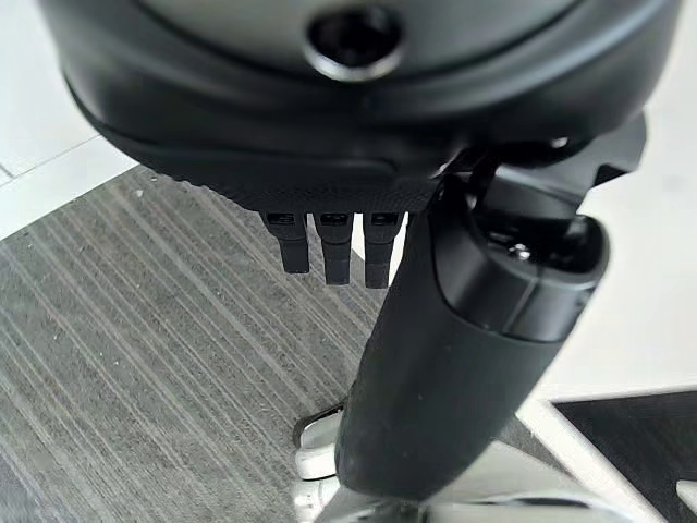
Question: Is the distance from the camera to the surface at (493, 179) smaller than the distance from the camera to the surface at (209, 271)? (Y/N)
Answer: Y

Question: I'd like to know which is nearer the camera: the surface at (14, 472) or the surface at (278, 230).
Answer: That's the surface at (278, 230).

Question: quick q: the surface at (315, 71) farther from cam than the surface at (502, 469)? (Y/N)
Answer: N

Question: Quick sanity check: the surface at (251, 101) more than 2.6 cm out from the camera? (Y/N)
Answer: Y

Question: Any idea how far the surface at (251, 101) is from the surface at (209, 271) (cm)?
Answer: Around 61.8 cm.

